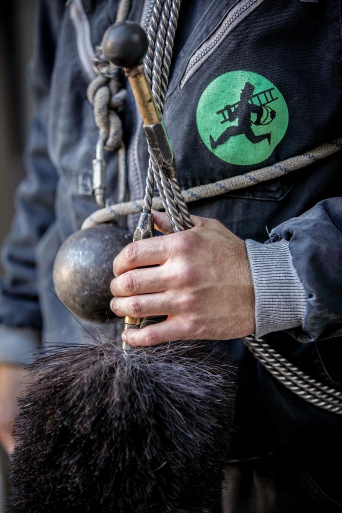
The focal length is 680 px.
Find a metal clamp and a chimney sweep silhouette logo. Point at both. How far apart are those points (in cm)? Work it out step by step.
Metal clamp: pixel (100, 171), depth: about 59.0 cm
Chimney sweep silhouette logo: pixel (242, 117), depth: about 51.6 cm
Difference in the image plane: about 12.0 cm
Depth difference = 59.0 - 51.6 = 7.4 cm
Straight-line distance = sqrt(difference in the image plane^2 + depth difference^2) = sqrt(12.0^2 + 7.4^2) = 14.1 cm
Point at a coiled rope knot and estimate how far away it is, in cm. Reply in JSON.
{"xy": [107, 100], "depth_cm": 58.1}
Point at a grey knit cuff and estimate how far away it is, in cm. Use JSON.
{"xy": [275, 287], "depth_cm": 47.5}
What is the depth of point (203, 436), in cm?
45.4
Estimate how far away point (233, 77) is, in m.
0.52
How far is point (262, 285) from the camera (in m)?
0.48
